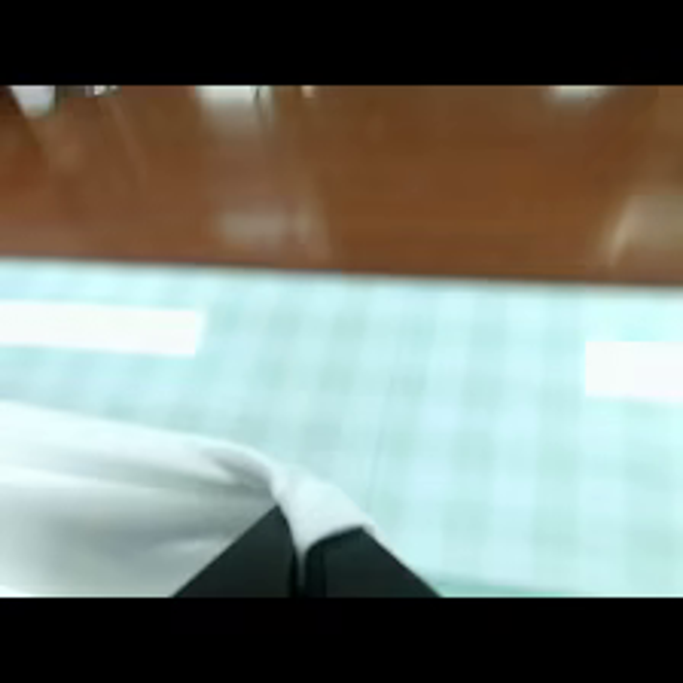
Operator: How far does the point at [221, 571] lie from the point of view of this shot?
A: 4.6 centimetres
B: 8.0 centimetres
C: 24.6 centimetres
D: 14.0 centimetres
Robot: D: 14.0 centimetres
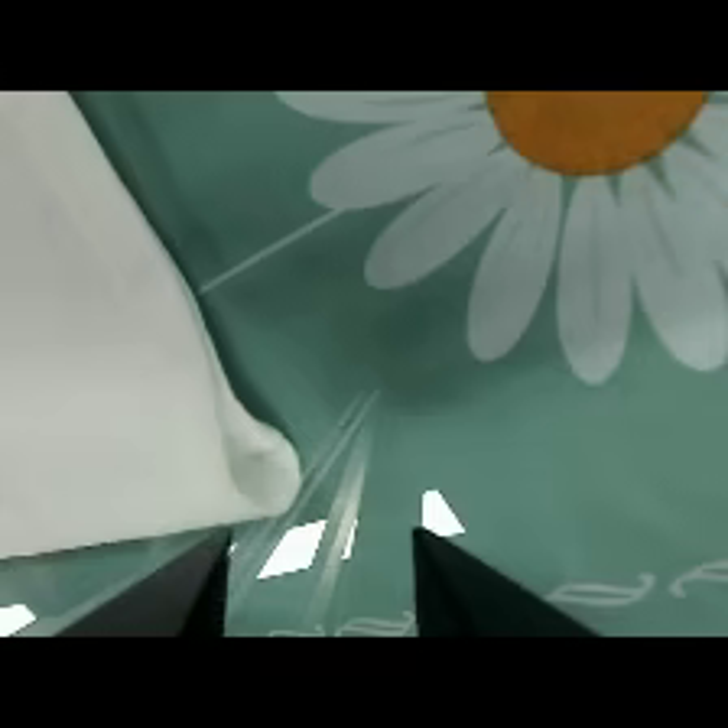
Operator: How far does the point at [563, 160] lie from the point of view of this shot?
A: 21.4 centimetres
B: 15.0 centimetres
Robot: B: 15.0 centimetres
